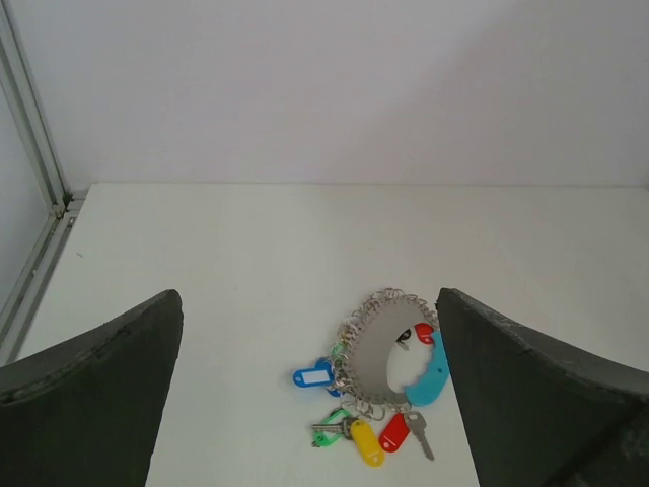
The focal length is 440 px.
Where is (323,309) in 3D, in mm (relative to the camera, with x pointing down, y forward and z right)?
(87, 576, -1)

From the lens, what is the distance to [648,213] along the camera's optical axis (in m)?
0.85

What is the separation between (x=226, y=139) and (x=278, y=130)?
0.09 metres

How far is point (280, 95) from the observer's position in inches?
26.83

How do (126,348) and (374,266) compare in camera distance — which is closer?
(126,348)

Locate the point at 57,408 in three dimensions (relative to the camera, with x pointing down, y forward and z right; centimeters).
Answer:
(2.9, 7.5, -4.7)

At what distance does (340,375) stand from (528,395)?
43.2 centimetres

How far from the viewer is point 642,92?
782mm

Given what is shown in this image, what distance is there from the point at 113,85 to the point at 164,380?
628mm

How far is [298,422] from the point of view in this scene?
1.499 feet

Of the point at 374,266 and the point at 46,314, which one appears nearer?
the point at 46,314

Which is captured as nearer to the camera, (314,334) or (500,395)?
(500,395)

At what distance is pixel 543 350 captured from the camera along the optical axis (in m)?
0.09

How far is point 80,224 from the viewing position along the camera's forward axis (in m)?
0.65

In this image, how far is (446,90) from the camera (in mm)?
721

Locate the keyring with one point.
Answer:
(379, 355)

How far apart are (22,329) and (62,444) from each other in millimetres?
555

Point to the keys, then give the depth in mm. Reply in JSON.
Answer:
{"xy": [367, 443], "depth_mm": 444}

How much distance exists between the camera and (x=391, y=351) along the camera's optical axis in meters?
0.54
